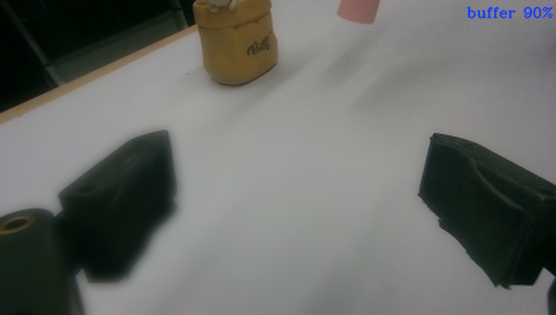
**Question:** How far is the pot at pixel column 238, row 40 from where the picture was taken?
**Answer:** 274 mm

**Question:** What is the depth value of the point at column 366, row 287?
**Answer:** 136 mm

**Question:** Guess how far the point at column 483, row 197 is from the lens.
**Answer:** 73 mm

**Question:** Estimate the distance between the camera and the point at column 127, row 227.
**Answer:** 70 mm

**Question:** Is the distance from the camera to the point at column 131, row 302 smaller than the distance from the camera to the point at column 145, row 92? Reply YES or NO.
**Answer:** YES

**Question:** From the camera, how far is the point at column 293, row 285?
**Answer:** 143 mm

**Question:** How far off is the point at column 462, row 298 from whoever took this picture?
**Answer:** 127 mm

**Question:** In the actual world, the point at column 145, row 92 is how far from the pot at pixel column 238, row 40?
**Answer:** 136 mm

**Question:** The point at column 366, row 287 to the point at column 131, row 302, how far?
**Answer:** 120 mm

